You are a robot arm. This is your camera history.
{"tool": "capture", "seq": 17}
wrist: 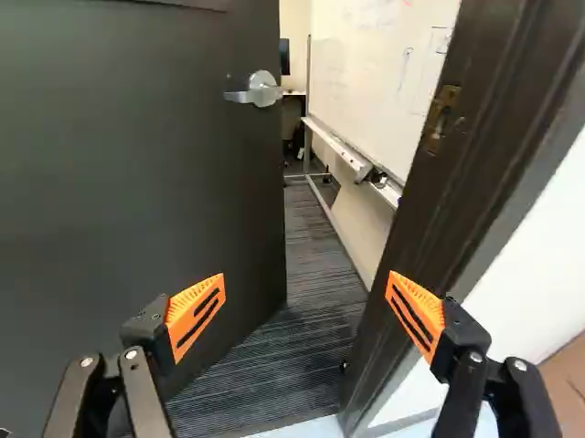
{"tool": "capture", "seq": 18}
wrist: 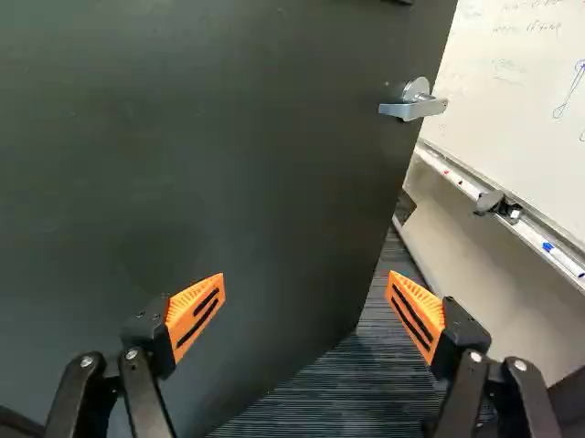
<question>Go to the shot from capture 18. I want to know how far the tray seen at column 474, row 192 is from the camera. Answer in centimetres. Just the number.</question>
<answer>82.2</answer>
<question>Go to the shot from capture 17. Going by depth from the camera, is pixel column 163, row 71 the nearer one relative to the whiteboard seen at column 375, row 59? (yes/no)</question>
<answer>yes</answer>
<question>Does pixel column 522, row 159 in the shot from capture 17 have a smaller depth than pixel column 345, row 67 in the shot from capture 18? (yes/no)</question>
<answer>yes</answer>
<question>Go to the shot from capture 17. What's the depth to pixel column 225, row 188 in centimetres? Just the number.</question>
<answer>62.5</answer>
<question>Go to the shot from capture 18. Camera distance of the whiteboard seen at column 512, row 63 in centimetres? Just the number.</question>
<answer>70.8</answer>
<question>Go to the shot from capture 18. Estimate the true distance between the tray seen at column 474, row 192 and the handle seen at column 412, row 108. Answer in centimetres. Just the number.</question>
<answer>65.1</answer>
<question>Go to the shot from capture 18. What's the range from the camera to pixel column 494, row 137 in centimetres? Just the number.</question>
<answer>79.2</answer>
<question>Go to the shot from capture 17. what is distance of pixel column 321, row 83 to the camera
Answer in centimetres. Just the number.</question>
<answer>156.0</answer>
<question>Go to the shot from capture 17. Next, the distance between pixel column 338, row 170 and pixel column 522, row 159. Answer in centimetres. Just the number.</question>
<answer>209.8</answer>
